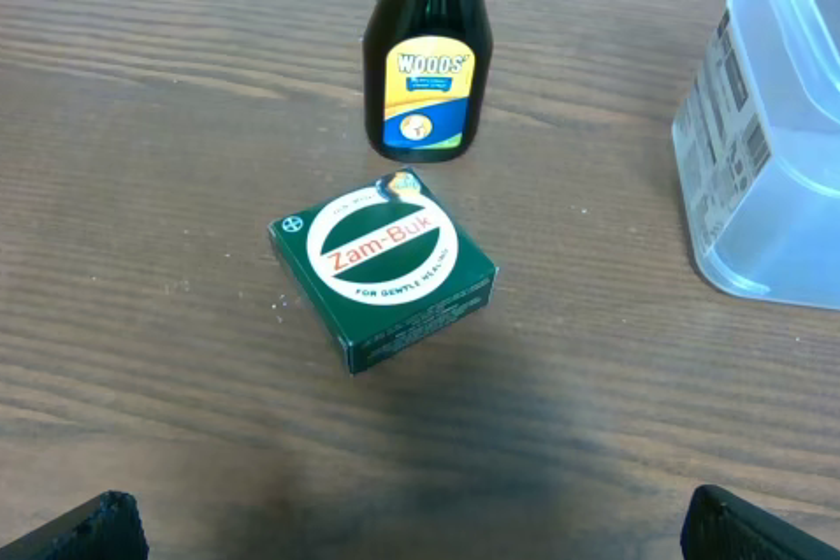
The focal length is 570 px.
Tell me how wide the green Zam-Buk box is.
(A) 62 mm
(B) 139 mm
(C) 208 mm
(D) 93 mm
(A)
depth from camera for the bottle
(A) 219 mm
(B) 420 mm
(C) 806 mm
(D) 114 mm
(A)
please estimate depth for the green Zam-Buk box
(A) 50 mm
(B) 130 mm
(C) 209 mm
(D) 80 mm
(C)
